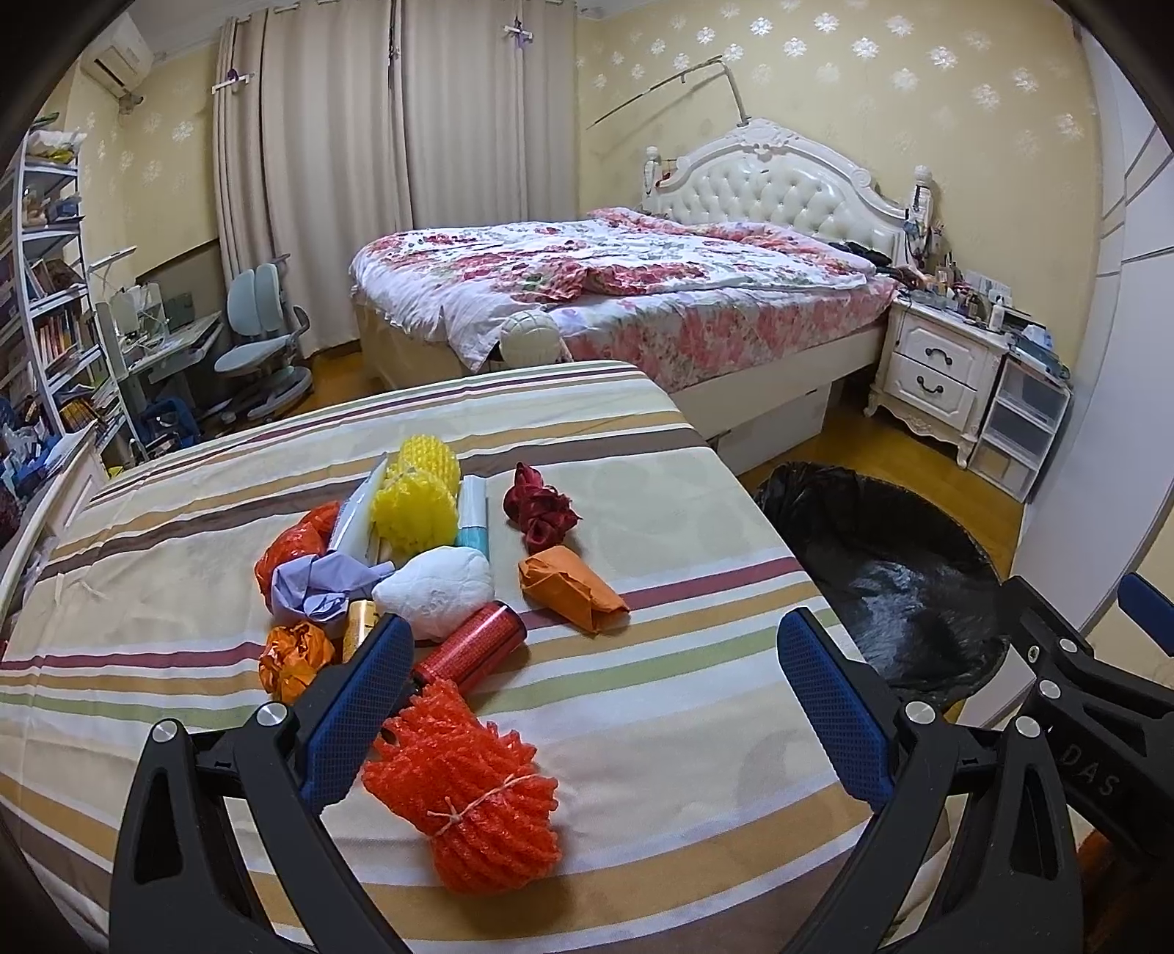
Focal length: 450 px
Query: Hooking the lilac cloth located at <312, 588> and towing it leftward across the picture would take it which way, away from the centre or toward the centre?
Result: Away from the centre
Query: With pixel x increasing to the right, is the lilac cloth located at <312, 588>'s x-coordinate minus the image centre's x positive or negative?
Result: Negative
